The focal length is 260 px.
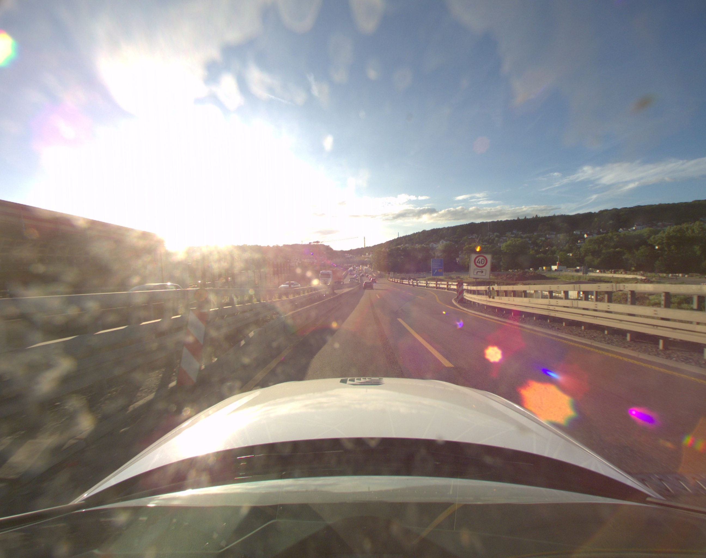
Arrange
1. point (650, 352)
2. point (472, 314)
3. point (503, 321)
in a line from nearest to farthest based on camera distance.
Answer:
point (650, 352)
point (503, 321)
point (472, 314)

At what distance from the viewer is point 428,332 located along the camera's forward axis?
310 inches

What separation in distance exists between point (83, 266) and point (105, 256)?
1.85 metres

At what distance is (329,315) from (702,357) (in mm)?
10538

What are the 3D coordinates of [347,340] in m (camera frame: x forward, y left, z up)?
(6.96, 0.26, -1.63)

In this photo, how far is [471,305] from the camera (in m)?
16.3

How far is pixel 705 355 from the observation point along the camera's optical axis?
4.74 meters

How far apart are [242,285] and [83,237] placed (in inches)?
1045

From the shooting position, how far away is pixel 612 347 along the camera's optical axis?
5.72 metres

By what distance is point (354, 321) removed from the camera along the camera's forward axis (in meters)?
10.1

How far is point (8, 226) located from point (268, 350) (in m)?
19.9

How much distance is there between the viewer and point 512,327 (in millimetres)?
8716

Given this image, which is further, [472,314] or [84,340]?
[472,314]

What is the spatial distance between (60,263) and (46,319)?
992 inches

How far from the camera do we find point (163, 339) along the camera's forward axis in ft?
14.8

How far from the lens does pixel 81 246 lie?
786 inches

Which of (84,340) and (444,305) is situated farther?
(444,305)

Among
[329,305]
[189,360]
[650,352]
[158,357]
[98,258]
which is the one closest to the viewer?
[189,360]

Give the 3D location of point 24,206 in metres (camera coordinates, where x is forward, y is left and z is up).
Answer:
(15.43, 19.48, 4.06)

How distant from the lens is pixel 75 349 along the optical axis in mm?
2892

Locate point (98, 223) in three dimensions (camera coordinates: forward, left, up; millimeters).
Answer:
(19876, 19548, 3986)

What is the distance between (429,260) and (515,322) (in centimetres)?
3723

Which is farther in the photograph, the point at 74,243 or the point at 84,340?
the point at 74,243
